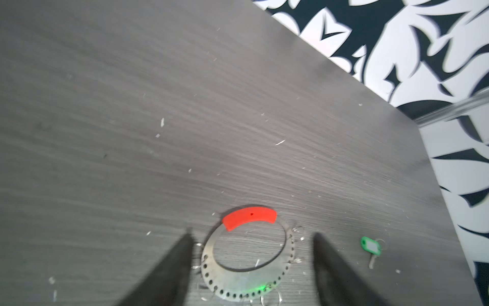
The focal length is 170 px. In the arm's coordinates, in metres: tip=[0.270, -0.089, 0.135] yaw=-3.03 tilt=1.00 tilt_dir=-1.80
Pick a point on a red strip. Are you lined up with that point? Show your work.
Red strip: pixel (250, 217)
Spot straight below the gripper: (197, 240)
Error right in the picture ≈ 0.067 m
Error up in the picture ≈ 0.026 m
Picture right, in the arm's axes = (cos(yaw), sin(yaw)) = (cos(-3.03), sin(-3.03)) = (-0.994, -0.111)
Picture up, in the arm's axes = (-sin(yaw), cos(yaw)) = (0.111, -0.994)
Move = error right × picture right + error up × picture up = 0.067 × (-0.994, -0.111) + 0.026 × (0.111, -0.994) = (-0.064, -0.033) m
New position = tip + move = (0.270, -0.089) + (-0.064, -0.033) = (0.206, -0.122) m
Distance to move = √((-0.064)² + (-0.033)²) = 0.072 m
Lined up (within 0.02 m)? 0.072 ≥ 0.02, so no
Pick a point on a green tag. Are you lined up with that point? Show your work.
Green tag: pixel (371, 245)
Spot straight below the gripper: (197, 240)
Error right in the picture ≈ 0.319 m
Error up in the picture ≈ -0.015 m
Picture right, in the arm's axes = (cos(yaw), sin(yaw)) = (cos(-3.03), sin(-3.03)) = (-0.994, -0.111)
Picture up, in the arm's axes = (-sin(yaw), cos(yaw)) = (0.111, -0.994)
Move = error right × picture right + error up × picture up = 0.319 × (-0.994, -0.111) + (-0.015) × (0.111, -0.994) = (-0.319, -0.020) m
New position = tip + move = (0.270, -0.089) + (-0.319, -0.020) = (-0.049, -0.109) m
Distance to move = √((-0.319)² + (-0.020)²) = 0.320 m
Lined up (within 0.02 m)? 0.320 ≥ 0.02, so no
